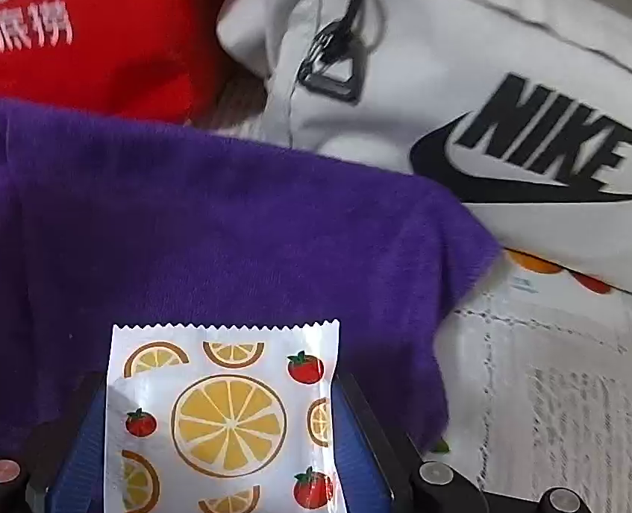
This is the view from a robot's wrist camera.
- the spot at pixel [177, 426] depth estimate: 103 mm
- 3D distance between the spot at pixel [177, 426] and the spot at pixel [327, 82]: 170 mm
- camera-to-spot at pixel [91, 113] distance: 262 mm
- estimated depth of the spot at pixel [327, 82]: 211 mm
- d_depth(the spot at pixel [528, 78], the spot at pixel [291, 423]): 71 mm
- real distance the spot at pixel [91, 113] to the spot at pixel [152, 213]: 92 mm
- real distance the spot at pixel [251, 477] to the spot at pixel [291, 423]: 17 mm
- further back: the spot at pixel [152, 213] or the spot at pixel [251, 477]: the spot at pixel [152, 213]
